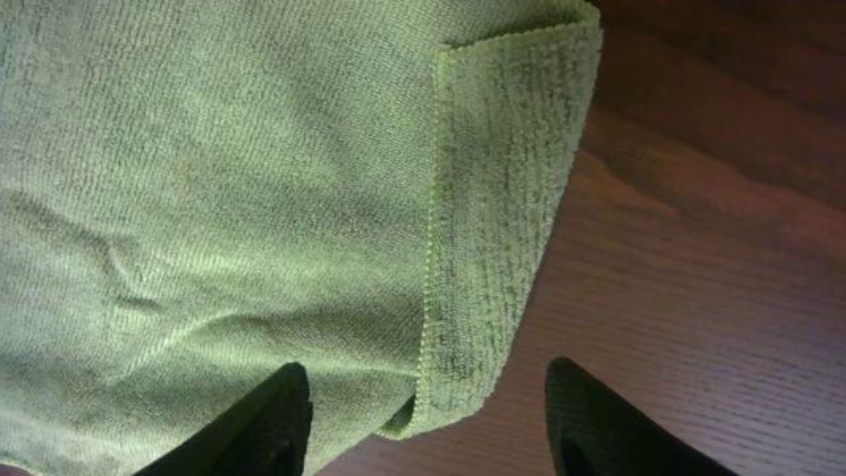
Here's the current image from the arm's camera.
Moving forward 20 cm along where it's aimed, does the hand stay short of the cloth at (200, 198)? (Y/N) N
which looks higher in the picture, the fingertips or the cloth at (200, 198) The cloth at (200, 198) is higher in the picture.
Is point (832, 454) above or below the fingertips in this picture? In the picture, point (832, 454) is below the fingertips.
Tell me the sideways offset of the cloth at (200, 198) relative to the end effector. Looks like 82 mm left.
